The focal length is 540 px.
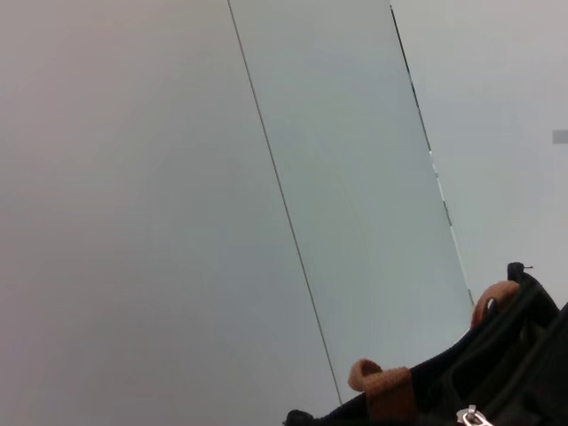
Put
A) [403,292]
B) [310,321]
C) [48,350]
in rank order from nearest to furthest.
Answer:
1. [48,350]
2. [310,321]
3. [403,292]

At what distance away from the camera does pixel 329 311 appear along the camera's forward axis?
0.65 m

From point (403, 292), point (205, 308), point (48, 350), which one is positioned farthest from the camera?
point (403, 292)

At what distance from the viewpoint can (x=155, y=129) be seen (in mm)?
496

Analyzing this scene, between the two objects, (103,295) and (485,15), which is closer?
(103,295)

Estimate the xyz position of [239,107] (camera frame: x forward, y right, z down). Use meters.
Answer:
(0.583, -0.042, -0.116)

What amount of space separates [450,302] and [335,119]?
38.2cm

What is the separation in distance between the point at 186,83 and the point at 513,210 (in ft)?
1.90

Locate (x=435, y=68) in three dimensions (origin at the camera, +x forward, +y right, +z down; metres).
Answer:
(0.891, 0.257, -0.240)

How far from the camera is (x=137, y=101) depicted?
48.6 centimetres

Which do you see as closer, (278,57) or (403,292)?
(278,57)

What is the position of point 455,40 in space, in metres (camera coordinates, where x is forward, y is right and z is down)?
(0.856, 0.279, -0.275)

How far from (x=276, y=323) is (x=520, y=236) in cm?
48.5

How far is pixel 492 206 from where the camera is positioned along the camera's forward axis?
884 mm

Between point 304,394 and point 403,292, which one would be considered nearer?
point 304,394

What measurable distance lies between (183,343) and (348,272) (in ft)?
0.90

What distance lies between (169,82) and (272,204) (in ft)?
0.56

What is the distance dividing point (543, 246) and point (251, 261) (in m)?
0.52

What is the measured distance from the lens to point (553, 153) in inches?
31.77

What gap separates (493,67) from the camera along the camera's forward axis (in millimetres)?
831

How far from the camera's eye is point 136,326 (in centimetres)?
45.3

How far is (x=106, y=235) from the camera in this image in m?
0.45

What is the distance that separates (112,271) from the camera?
0.44 meters
